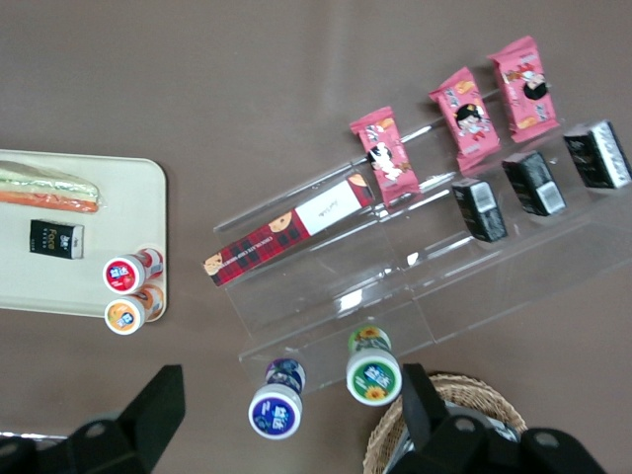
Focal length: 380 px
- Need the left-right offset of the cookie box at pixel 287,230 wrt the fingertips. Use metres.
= left: 0.033
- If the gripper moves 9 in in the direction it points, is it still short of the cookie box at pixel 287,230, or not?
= yes
